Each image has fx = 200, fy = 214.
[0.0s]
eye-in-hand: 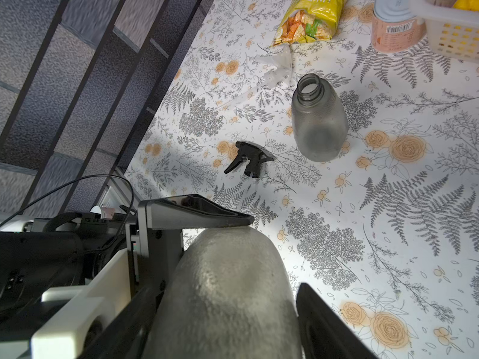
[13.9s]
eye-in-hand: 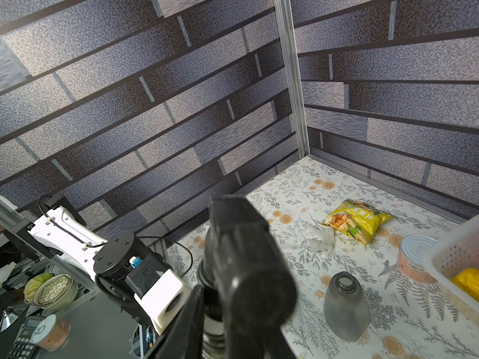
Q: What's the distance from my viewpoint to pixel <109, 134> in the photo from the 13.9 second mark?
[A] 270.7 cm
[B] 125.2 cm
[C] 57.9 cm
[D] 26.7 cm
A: [C] 57.9 cm
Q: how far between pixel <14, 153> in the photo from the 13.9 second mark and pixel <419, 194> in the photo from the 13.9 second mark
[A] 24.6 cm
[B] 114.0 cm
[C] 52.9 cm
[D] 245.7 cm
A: [B] 114.0 cm
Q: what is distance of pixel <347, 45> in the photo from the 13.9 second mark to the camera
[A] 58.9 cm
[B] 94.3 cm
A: [A] 58.9 cm
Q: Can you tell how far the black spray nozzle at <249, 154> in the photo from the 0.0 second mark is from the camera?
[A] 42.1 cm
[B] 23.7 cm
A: [A] 42.1 cm
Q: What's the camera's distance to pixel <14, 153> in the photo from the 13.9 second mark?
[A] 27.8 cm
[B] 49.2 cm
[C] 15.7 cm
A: [B] 49.2 cm
